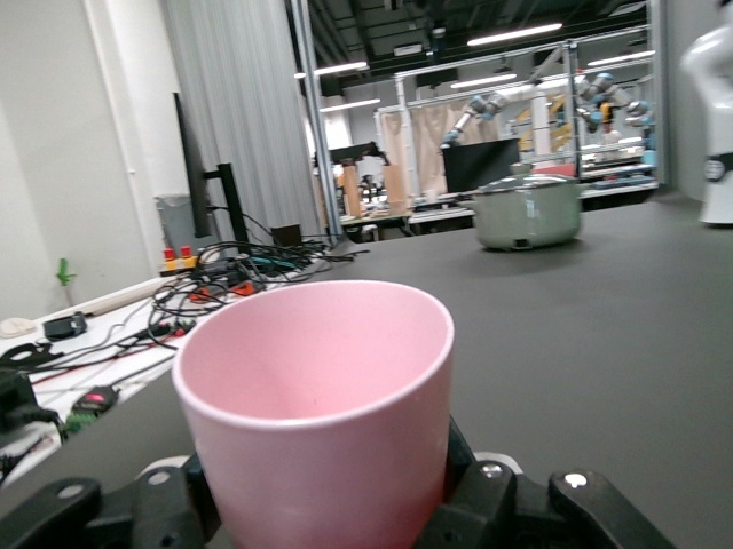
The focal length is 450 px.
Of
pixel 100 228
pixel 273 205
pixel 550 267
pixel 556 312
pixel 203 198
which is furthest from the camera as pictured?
pixel 273 205

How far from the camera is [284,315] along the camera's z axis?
140 millimetres

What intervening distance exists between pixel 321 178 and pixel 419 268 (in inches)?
31.54

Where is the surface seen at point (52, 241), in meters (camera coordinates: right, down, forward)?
(-1.796, -0.211, 2.482)

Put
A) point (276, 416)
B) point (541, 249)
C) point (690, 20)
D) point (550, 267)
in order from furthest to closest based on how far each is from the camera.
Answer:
point (690, 20) → point (541, 249) → point (550, 267) → point (276, 416)

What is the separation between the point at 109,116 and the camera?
2305 mm

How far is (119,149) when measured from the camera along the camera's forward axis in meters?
2.335

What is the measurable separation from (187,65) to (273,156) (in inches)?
30.17

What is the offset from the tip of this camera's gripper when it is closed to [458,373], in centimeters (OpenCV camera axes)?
(9.5, 2.8, 25.9)

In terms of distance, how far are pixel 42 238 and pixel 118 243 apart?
446 millimetres

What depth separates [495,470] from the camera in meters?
0.113

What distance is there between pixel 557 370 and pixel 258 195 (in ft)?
8.799

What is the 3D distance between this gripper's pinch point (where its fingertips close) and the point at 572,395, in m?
0.253

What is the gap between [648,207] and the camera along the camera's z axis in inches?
55.38

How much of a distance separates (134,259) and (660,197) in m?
2.495

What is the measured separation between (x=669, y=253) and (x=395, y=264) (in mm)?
562

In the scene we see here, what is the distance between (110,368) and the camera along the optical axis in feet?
2.057

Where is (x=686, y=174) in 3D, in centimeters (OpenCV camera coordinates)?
(99.9, -33.1, 138.8)

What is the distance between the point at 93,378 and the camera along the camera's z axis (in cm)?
59.8

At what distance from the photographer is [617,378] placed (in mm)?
365

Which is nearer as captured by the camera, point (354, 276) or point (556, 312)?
point (556, 312)

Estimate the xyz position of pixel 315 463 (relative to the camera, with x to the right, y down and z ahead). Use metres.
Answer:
(-0.010, 0.035, 0.084)

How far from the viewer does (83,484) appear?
0.351 feet

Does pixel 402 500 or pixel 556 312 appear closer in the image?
pixel 402 500

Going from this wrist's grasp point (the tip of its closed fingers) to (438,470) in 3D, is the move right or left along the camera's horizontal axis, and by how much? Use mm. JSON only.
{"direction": "right", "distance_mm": 27}

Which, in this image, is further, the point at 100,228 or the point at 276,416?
the point at 100,228

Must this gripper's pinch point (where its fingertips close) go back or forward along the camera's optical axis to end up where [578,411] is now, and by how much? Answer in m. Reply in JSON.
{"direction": "forward", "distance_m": 0.161}
